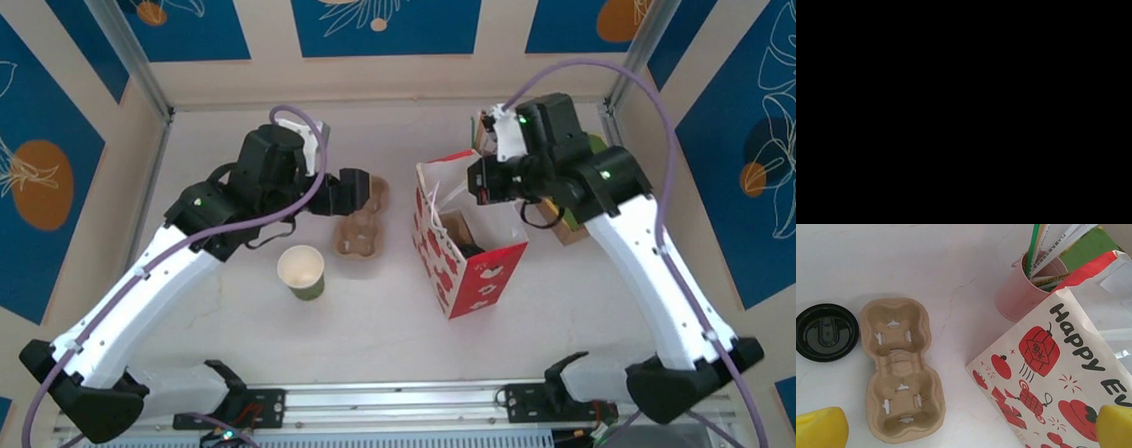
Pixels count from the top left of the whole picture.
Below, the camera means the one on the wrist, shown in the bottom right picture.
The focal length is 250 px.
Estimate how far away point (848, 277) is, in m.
0.438
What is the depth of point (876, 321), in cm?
40.8
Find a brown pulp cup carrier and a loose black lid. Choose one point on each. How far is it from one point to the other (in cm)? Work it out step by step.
Brown pulp cup carrier: at (902, 368), depth ~ 35.9 cm
Loose black lid: at (824, 332), depth ~ 38.0 cm
Offset in the image plane ~ 13.5 cm
Depth offset = 38.0 - 35.9 = 2.1 cm
Total distance = sqrt(offset in the image plane**2 + depth offset**2) = sqrt(13.5**2 + 2.1**2) = 13.7 cm
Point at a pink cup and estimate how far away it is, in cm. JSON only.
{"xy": [1017, 298], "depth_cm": 44.5}
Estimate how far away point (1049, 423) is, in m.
0.306
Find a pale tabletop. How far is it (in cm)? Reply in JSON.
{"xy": [923, 245], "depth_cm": 51.5}
